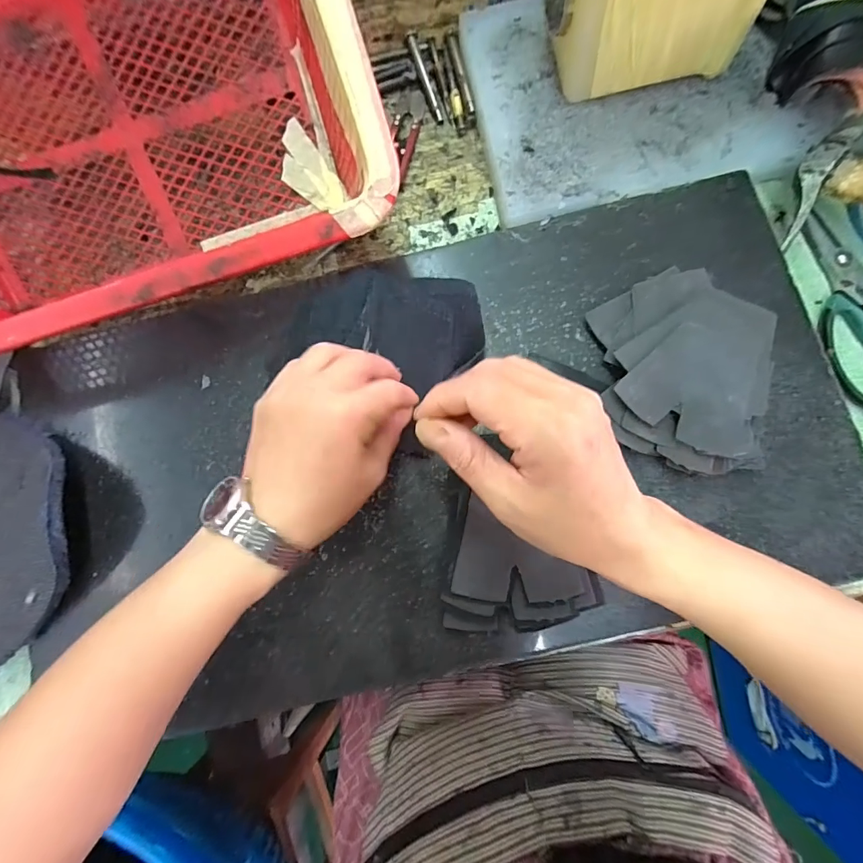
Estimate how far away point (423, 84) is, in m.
0.37
